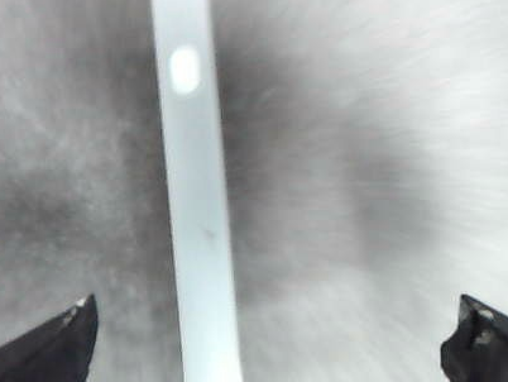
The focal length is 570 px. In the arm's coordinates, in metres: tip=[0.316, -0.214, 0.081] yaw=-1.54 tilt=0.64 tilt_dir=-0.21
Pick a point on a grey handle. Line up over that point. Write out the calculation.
Grey handle: pixel (199, 213)
Spot straight below the gripper: (242, 328)
Error right in the image ≈ -0.017 m
Error up in the image ≈ 0.036 m
Image right, in the arm's axes = (cos(yaw), sin(yaw)) = (cos(-1.54), sin(-1.54)) = (0.031, -1.000)
Image up, in the arm's axes = (-sin(yaw), cos(yaw)) = (1.000, 0.031)
Move = error right × image right + error up × image up = -0.017 × (0.031, -1.000) + 0.036 × (1.000, 0.031) = (0.035, 0.018) m
Goal = tip + move = (0.316, -0.214) + (0.035, 0.018) = (0.351, -0.196) m
Distance to move = √(0.035² + 0.018²) = 0.039 m
Lined up before the move (within 0.02 m)? 0.039 ≥ 0.02, so no
